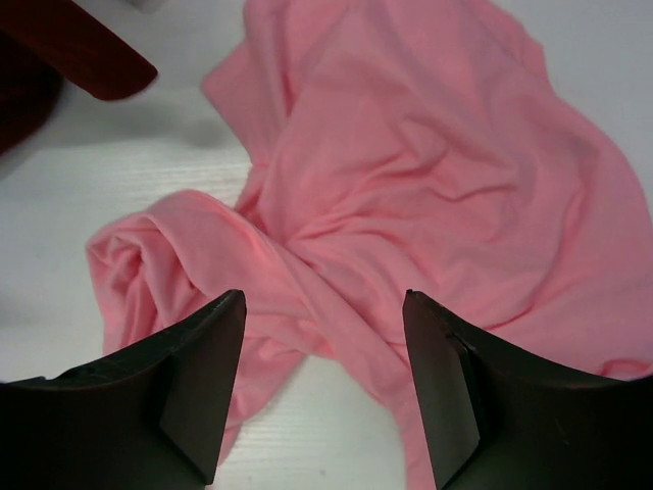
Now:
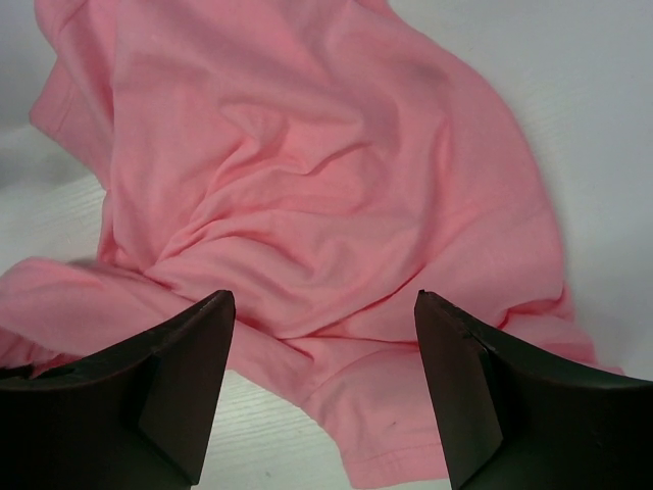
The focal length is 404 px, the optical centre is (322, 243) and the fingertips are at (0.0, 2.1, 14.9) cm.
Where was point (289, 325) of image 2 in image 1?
[398, 330]
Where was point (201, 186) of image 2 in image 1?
[349, 183]
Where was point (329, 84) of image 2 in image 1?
[491, 131]
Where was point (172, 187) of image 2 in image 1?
[322, 177]
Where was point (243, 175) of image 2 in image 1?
[392, 184]
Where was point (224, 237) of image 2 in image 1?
[367, 233]
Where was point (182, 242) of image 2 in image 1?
[320, 227]
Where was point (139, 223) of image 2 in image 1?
[283, 200]
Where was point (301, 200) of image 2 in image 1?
[441, 220]
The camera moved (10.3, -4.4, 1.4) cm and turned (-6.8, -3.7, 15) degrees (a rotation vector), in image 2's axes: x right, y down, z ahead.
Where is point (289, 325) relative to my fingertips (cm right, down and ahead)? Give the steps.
Match in image 1: (398, 330)
Lens distortion: small
Corrected for the turn = (398, 330) rotated by (6.8, 3.7, -15) degrees = (438, 256)
Parallax in x = 438 - 289 = 149 px
Pixels from centre = 438 - 322 = 116 px
Depth = (focal length · move right - pixels from centre · move ahead) / parallax = (404 · 10.3 - 116 · 1.4) / 149 = (4161.2 - 162.4) / 149 = 3998.8 / 149 = 26.8 cm
Right of the camera = (x - centre x) · depth / focal length = (289 - 322) · 26.8 / 404 = -2.2 cm
Down from the camera = (y - centre y) · depth / focal length = (325 - 243) · 26.8 / 404 = 5.4 cm
From the fingertips = (right, down, depth) - fingertips = (-2.2, 5.4, 26.8) - (0.0, 2.1, 14.9) = (-2.2, 3.3, 11.9) cm
If I closed now, would that point be between the fingertips? no
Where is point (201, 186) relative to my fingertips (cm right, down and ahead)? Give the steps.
Match in image 1: (349, 183)
Lens distortion: small
Corrected for the turn = (349, 183) rotated by (6.8, 3.7, -15) degrees = (353, 124)
Parallax in x = 353 - 201 = 152 px
Pixels from centre = 353 - 322 = 31 px
Depth = (focal length · move right - pixels from centre · move ahead) / parallax = (404 · 10.3 - 31 · 1.4) / 152 = (4161.2 - 43.4) / 152 = 4117.8 / 152 = 27.1 cm
Right of the camera = (x - centre x) · depth / focal length = (201 - 322) · 27.1 / 404 = -8.1 cm
Down from the camera = (y - centre y) · depth / focal length = (186 - 243) · 27.1 / 404 = -3.8 cm
From the fingertips = (right, down, depth) - fingertips = (-8.1, -3.8, 27.1) - (0.0, 2.1, 14.9) = (-8.1, -5.9, 12.2) cm
If I closed now, would that point be between the fingertips? no
